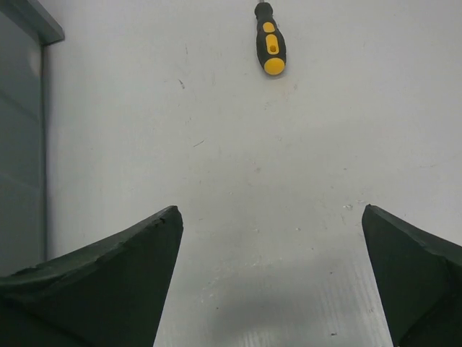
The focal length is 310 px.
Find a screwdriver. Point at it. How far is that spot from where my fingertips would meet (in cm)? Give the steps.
Where the fingertips would meet: pixel (272, 213), depth: about 14.9 cm
Screwdriver: pixel (269, 39), depth: about 26.2 cm
Forward = object depth - fingertip depth = 26.2 - 14.9 = 11.3 cm
Right of the fingertips: about -0.4 cm
Down from the fingertips: about -13.3 cm
Distance = sqrt(forward^2 + right^2 + down^2) = sqrt(11.3^2 + (-0.4)^2 + (-13.3)^2) = 17.5 cm
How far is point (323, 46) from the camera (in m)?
0.29
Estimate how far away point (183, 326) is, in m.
0.20
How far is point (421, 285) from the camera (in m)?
0.09
